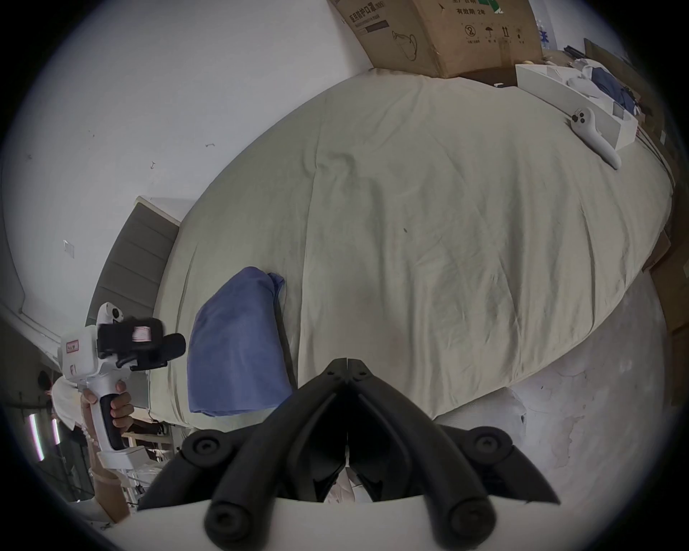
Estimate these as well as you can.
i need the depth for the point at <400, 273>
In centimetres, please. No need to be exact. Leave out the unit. 20
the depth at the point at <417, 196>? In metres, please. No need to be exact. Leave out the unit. 0.22
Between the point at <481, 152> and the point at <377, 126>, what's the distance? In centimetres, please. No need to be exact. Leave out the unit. 22
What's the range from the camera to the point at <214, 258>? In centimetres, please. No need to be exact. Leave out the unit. 43
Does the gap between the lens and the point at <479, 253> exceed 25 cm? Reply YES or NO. NO
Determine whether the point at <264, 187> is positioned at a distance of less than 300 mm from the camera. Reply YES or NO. NO
